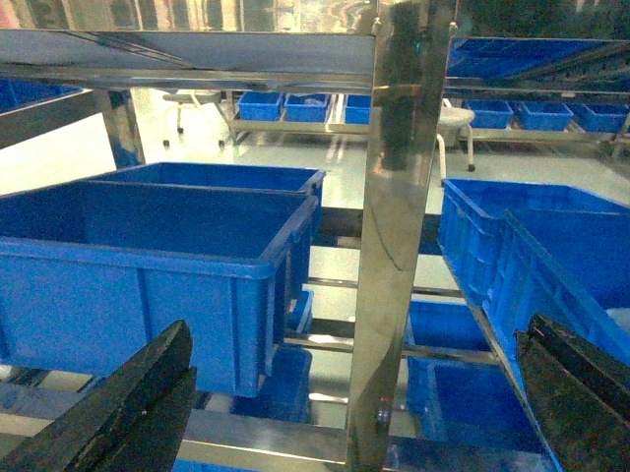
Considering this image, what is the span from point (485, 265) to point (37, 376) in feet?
2.185

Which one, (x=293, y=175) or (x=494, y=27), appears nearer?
(x=494, y=27)

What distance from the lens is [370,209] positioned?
0.837ft

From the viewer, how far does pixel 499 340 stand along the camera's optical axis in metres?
0.598

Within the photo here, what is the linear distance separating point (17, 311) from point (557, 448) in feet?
1.801

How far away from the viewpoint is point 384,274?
27.2cm

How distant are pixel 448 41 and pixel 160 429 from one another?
0.727 ft

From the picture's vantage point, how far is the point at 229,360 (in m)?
0.434

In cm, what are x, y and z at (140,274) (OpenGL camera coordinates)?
(-18.8, -3.1, -40.9)

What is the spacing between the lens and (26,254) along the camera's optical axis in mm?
411

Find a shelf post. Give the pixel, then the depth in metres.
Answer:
(399,247), 0.260 metres

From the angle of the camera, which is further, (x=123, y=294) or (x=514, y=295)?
(x=514, y=295)

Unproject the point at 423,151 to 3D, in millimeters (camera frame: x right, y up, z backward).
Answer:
(58, 54, -230)

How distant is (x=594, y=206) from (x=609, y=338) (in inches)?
27.53

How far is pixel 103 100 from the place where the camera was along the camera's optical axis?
39.59 inches

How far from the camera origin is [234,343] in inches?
16.65

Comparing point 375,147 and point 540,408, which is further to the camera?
point 375,147

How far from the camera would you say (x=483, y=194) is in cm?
101.7
